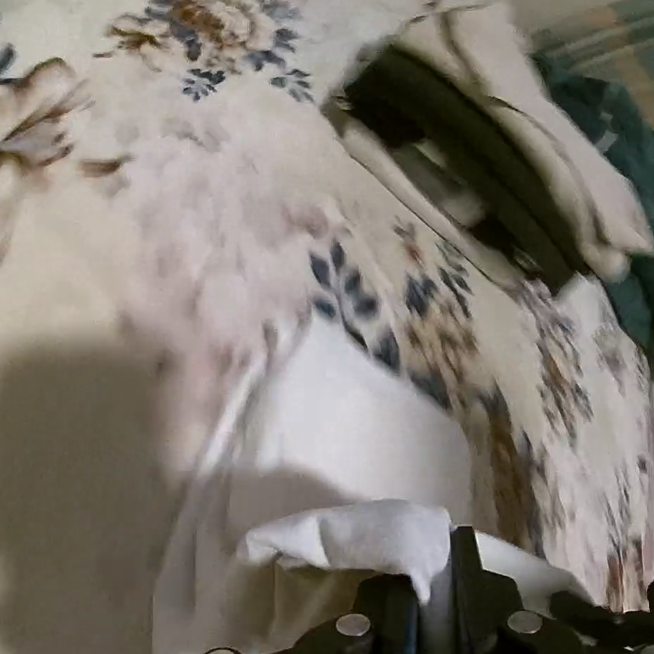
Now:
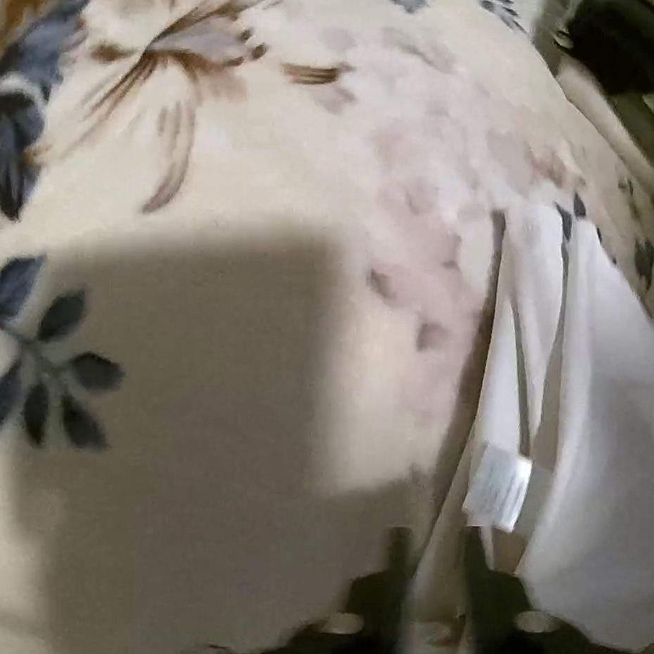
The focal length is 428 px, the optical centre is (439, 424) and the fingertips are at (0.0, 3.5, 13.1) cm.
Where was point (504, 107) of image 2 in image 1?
[268, 174]
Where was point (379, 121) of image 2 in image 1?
[144, 201]
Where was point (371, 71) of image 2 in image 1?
[147, 159]
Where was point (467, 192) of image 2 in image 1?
[213, 257]
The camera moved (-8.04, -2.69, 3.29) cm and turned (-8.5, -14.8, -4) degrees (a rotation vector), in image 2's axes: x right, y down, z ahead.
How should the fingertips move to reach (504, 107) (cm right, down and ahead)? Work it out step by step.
Same point in image 1: (268, 174)
Lens distortion: too large to triangulate
Depth ≈ 19.9 cm
Right of the camera ≈ 3.8 cm
Down from the camera ≈ -18.6 cm
Offset = (right, down, depth) - fingertips = (3.8, -18.6, 19.9) - (0.0, 3.5, 13.1) = (3.8, -22.1, 6.8) cm
Would the fingertips close on that exact spot? no
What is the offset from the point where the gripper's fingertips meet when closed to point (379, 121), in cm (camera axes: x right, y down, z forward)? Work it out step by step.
Same point in image 1: (144, 201)
Lens distortion: too large to triangulate
Depth ≈ 15.2 cm
Right of the camera ≈ -2.6 cm
Down from the camera ≈ -13.3 cm
Offset = (right, down, depth) - fingertips = (-2.6, -13.3, 15.2) - (0.0, 3.5, 13.1) = (-2.6, -16.8, 2.1) cm
Would the fingertips close on that exact spot? no
